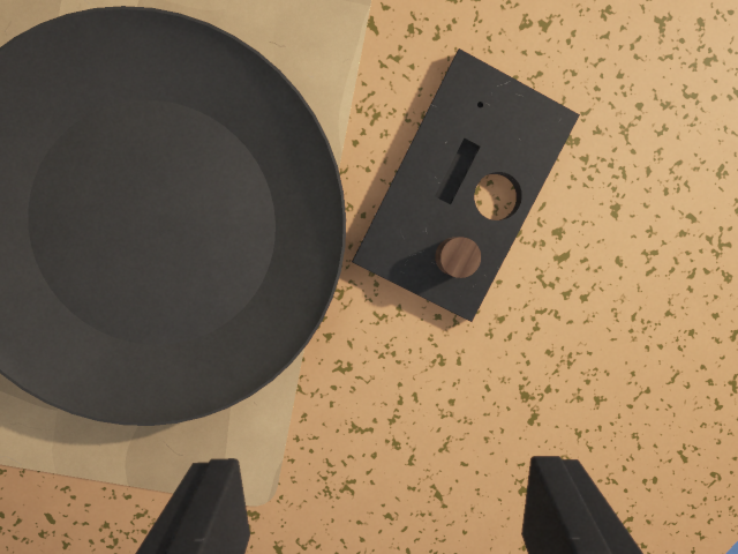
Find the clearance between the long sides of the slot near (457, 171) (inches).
0.5 in.

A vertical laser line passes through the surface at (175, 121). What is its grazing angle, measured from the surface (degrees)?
90°.

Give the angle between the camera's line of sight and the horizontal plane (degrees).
85°.

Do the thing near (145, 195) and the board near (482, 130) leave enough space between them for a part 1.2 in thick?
Nope.

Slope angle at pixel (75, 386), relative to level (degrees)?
26°.

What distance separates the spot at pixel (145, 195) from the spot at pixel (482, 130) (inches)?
9.2 in.

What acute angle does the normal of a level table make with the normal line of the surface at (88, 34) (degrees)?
28°.

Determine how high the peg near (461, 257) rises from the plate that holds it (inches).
0.8 in.

